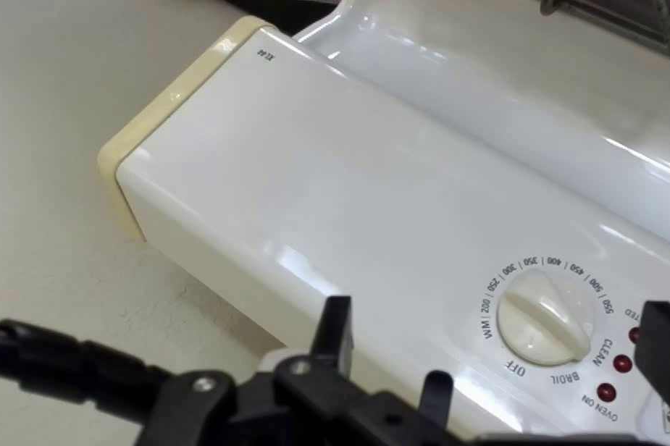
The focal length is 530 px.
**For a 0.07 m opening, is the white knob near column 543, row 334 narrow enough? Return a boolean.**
True

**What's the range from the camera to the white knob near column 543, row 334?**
It's about 272 mm away.

